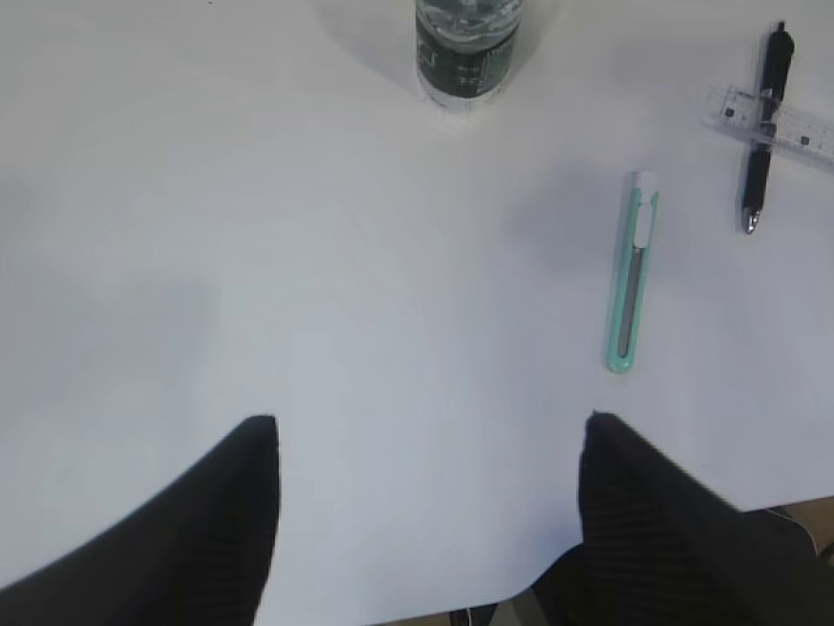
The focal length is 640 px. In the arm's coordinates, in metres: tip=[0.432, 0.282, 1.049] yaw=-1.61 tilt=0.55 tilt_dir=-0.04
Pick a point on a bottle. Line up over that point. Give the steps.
Bottle: at (464, 35)
Spot straight below the gripper: (423, 426)
Offset right in the picture ≈ 0.020 m
Offset up in the picture ≈ 0.203 m
Picture right, in the arm's axes = (cos(yaw), sin(yaw)) = (cos(-1.61), sin(-1.61)) = (-0.039, -0.999)
Picture up, in the arm's axes = (-sin(yaw), cos(yaw)) = (0.999, -0.039)
Move = offset right × picture right + offset up × picture up = 0.020 × (-0.039, -0.999) + 0.203 × (0.999, -0.039) = (0.202, -0.028) m
Goal = tip + move = (0.432, 0.282) + (0.202, -0.028) = (0.634, 0.254) m
Distance to move = √(0.202² + (-0.028)²) = 0.204 m
Already lined up (within 0.02 m)? 0.204 ≥ 0.02, so no
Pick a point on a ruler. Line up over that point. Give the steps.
Ruler: at (803, 136)
Spot straight below the gripper: (423, 426)
Offset right in the picture ≈ 0.246 m
Offset up in the picture ≈ 0.187 m
Picture right, in the arm's axes = (cos(yaw), sin(yaw)) = (cos(-1.61), sin(-1.61)) = (-0.039, -0.999)
Picture up, in the arm's axes = (-sin(yaw), cos(yaw)) = (0.999, -0.039)
Move = offset right × picture right + offset up × picture up = 0.246 × (-0.039, -0.999) + 0.187 × (0.999, -0.039) = (0.177, -0.253) m
Goal = tip + move = (0.432, 0.282) + (0.177, -0.253) = (0.609, 0.029) m
Distance to move = √(0.177² + (-0.253)²) = 0.309 m
Already lined up (within 0.02 m)? 0.309 ≥ 0.02, so no
